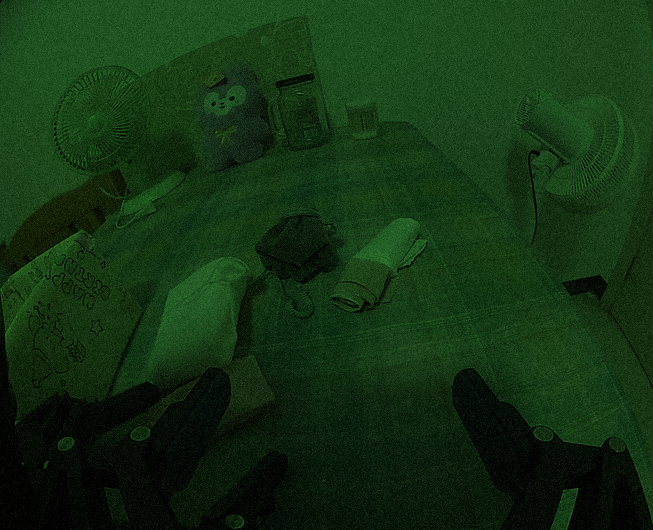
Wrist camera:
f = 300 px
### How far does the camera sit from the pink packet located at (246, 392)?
148 millimeters

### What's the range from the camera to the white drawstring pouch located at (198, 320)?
169 millimeters

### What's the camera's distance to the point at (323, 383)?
152 millimeters

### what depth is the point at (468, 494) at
88 millimeters

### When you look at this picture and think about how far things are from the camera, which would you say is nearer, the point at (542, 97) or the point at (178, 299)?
the point at (178, 299)

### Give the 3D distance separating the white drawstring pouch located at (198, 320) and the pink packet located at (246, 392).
54 millimeters

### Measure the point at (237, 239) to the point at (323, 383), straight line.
195 millimeters

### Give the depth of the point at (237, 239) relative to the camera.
299 millimeters

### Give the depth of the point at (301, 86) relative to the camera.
454 millimeters

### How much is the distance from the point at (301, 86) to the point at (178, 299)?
428 millimeters

